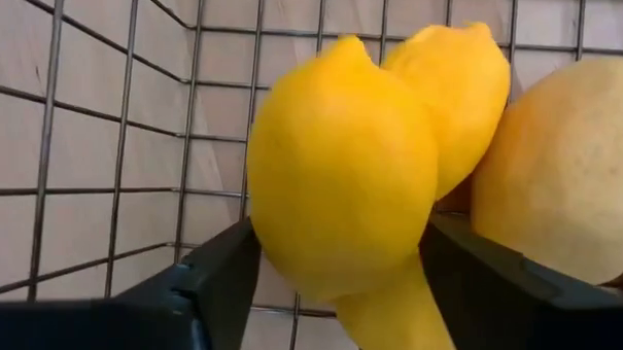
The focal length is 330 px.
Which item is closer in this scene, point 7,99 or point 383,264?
point 383,264

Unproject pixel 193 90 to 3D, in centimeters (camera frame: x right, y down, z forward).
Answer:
(-5.7, -4.1, 15.9)

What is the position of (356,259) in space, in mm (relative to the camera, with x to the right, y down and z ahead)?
(12, 22, 87)

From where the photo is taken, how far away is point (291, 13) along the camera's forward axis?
0.160 meters

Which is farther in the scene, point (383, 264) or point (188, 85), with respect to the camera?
point (188, 85)

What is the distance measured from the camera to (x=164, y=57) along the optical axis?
0.528 feet

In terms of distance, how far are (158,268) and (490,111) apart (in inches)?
6.12

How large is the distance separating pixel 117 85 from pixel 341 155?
0.451ft

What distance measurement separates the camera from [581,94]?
10.5 cm

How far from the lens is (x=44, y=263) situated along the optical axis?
0.158m

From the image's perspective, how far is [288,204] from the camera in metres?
0.085

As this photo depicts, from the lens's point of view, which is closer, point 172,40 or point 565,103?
point 565,103

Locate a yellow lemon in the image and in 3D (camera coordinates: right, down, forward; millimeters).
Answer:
(335, 168), at (6, -2, 79)

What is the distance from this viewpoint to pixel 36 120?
162 mm

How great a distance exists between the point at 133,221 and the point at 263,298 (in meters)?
0.072

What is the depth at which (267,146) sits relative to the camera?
8.5cm

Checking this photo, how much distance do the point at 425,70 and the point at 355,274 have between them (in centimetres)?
7.0

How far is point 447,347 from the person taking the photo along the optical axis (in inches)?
4.22
